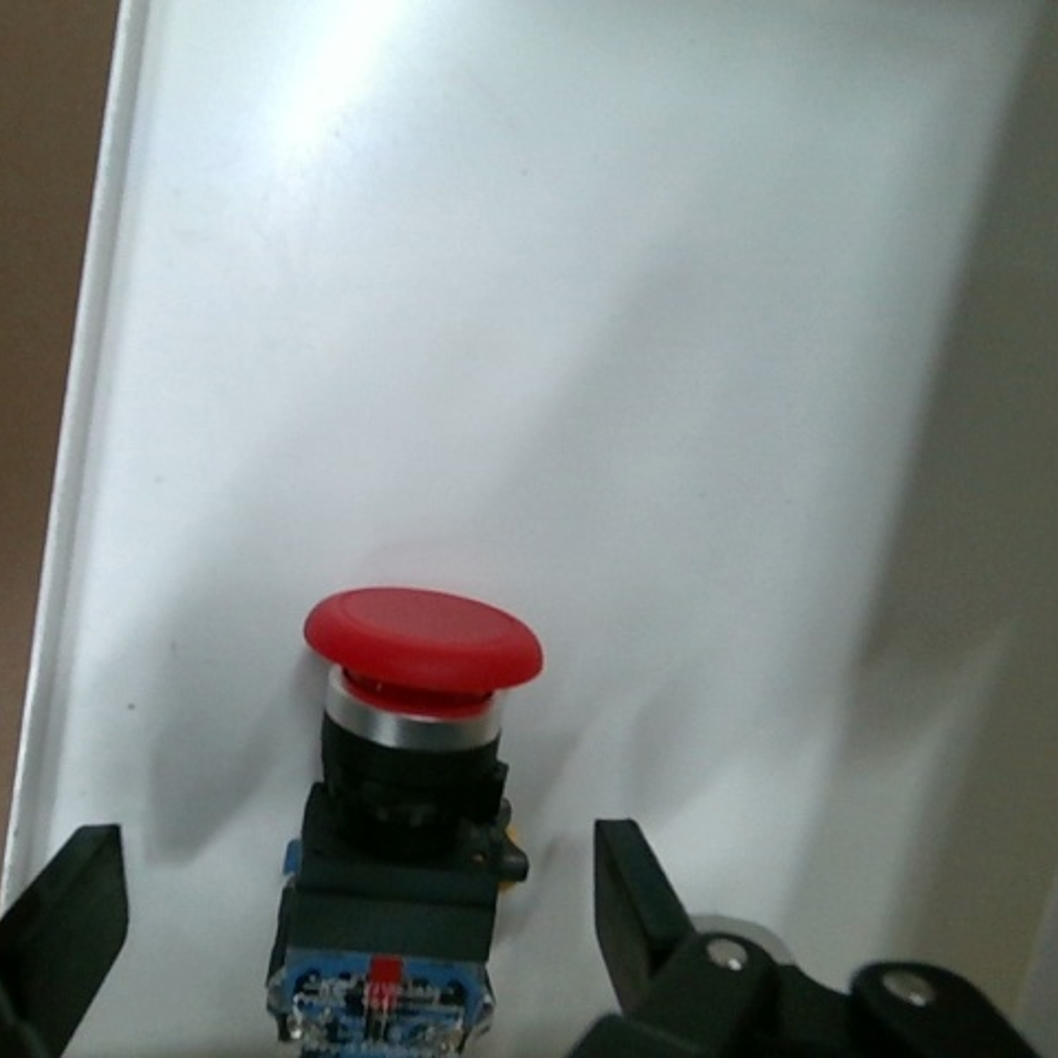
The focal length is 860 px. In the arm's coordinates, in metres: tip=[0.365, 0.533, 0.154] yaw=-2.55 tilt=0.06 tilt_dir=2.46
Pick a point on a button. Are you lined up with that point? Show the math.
Button: at (391, 851)
Where the gripper would land: (358, 843)
Gap right in the image: about 0.006 m
Gap up in the image: about 0.015 m
Image right, in the arm's axes = (cos(yaw), sin(yaw)) = (cos(-2.55), sin(-2.55)) = (-0.830, -0.558)
Image up, in the arm's axes = (-sin(yaw), cos(yaw)) = (0.558, -0.830)
Move = gap right * image right + gap up * image up = 0.006 * (-0.830, -0.558) + 0.015 * (0.558, -0.830) = (0.003, -0.016) m
New position = tip + move = (0.365, 0.533) + (0.003, -0.016) = (0.368, 0.517) m
Length of the move = sqrt(0.003^2 + (-0.016)^2) = 0.016 m
Lined up (within 0.02 m)? 0.016 < 0.02, so yes
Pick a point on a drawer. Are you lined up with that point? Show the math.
Drawer: at (631, 333)
Where the gripper would land: (358, 843)
Gap right in the image: about 0.051 m
Gap up in the image: about 0.096 m
Image right, in the arm's axes = (cos(yaw), sin(yaw)) = (cos(-2.55), sin(-2.55)) = (-0.830, -0.558)
Image up, in the arm's axes = (-sin(yaw), cos(yaw)) = (0.558, -0.830)
Move = gap right * image right + gap up * image up = 0.051 * (-0.830, -0.558) + 0.096 * (0.558, -0.830) = (0.011, -0.108) m
New position = tip + move = (0.365, 0.533) + (0.011, -0.108) = (0.376, 0.425) m
Length of the move = sqrt(0.011^2 + (-0.108)^2) = 0.109 m
Lined up (within 0.02 m)? 0.109 >= 0.02, so no
